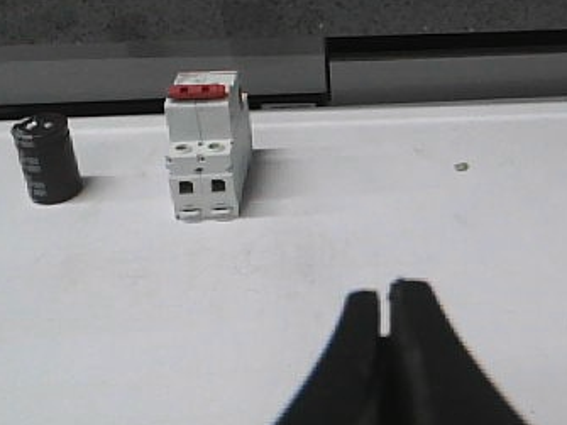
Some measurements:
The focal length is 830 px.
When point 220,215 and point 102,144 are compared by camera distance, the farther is point 102,144.
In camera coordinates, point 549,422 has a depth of 33 centimeters.
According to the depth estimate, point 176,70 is 58 centimeters from the camera.
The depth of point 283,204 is 48 centimeters.
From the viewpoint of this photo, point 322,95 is 58 centimeters away.
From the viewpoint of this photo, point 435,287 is 41 centimeters away.
